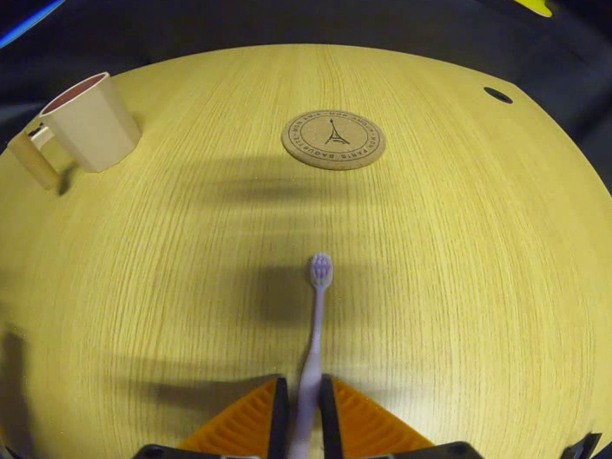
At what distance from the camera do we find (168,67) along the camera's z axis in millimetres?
375

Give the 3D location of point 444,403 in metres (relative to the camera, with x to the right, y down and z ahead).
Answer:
(0.087, 0.114, 0.121)

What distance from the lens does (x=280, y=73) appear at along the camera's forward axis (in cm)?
31.8

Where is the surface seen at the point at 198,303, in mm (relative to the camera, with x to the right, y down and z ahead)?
(-66, 50, 155)

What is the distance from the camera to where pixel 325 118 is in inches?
9.85

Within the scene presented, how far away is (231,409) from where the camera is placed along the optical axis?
9.4cm

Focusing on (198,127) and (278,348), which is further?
(198,127)

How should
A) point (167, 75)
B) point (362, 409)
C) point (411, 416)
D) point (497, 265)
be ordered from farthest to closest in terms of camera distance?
1. point (167, 75)
2. point (497, 265)
3. point (411, 416)
4. point (362, 409)

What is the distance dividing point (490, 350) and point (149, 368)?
21.9cm

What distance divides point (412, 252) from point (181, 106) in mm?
300

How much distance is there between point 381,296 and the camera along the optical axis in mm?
159

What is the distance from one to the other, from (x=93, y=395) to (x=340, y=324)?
179mm

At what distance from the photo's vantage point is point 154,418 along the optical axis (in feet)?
0.37

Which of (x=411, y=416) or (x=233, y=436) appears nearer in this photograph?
(x=233, y=436)

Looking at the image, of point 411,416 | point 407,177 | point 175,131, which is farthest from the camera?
point 175,131

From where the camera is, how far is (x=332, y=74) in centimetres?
31.8

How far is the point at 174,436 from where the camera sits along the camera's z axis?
4.20 inches

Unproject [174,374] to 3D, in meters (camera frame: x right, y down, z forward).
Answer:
(-0.078, 0.094, 0.130)

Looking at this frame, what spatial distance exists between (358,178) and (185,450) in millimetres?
213

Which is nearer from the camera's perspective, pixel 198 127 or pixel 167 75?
pixel 198 127

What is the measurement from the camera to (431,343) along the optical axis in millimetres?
143

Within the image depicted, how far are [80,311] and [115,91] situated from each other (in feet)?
0.73

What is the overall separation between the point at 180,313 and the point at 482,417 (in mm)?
212
